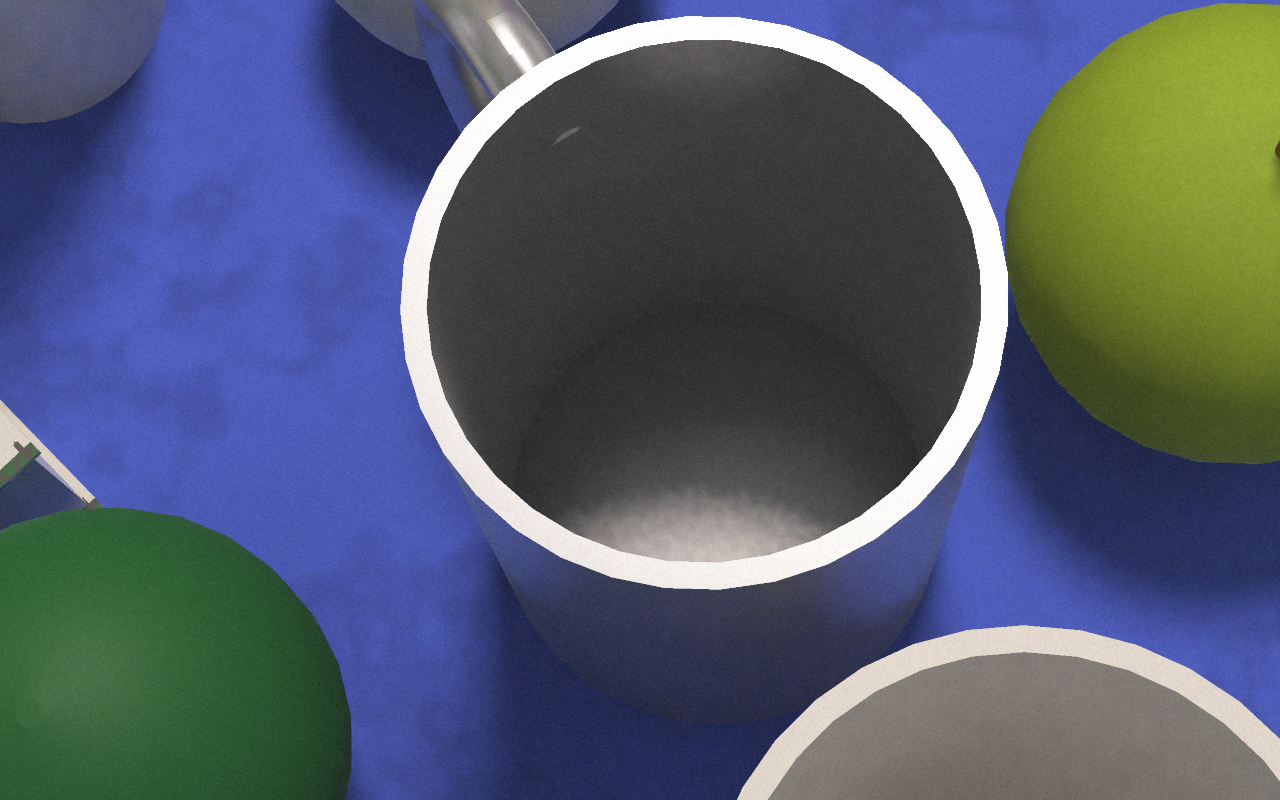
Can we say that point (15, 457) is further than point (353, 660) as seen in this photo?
No

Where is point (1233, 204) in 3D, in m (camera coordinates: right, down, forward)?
(0.078, -0.026, 0.291)

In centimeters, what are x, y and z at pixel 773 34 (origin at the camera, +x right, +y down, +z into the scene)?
(1.6, -4.3, 26.1)

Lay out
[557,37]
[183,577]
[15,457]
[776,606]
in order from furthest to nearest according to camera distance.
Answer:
[557,37] > [15,457] > [183,577] > [776,606]

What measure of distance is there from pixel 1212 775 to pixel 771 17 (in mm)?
161

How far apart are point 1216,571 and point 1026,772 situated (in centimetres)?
6.4

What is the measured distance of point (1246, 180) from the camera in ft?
0.955

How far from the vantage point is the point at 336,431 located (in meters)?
0.351

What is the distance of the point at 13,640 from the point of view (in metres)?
0.277

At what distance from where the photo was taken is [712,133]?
0.287 metres

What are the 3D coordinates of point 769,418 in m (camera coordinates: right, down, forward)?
(0.020, 0.003, 0.344)

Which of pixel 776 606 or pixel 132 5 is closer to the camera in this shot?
pixel 776 606

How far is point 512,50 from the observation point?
27.5cm

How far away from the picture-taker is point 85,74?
1.183 feet

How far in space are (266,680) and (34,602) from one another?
3.1cm

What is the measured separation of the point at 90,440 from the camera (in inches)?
13.89

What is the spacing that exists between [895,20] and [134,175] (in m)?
0.128

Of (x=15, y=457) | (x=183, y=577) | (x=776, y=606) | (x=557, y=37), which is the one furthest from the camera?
(x=557, y=37)

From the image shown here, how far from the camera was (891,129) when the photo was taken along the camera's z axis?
10.34 inches

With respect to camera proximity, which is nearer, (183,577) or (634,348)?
(183,577)

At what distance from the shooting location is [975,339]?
255mm

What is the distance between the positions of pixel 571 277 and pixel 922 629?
77 millimetres

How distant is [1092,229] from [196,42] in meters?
0.158
